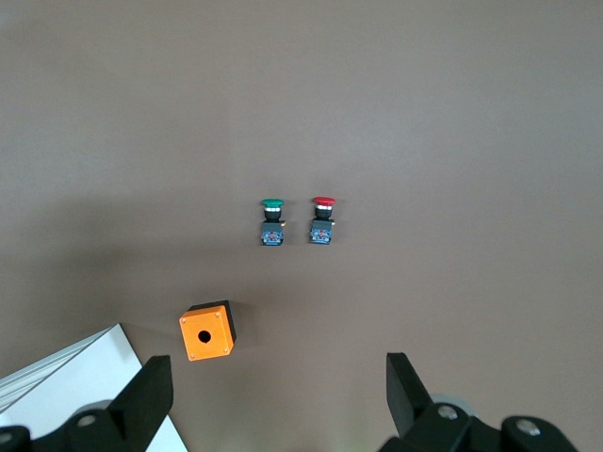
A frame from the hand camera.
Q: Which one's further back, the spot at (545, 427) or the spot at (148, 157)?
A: The spot at (148, 157).
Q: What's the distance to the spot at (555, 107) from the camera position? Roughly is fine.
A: 618 millimetres.
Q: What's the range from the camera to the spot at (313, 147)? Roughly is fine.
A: 635 millimetres.
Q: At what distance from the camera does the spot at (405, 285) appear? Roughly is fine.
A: 663 millimetres.
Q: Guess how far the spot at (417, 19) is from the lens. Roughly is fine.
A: 603 millimetres.
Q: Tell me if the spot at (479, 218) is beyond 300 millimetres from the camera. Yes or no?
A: Yes.
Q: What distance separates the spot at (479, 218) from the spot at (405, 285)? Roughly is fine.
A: 176 millimetres.
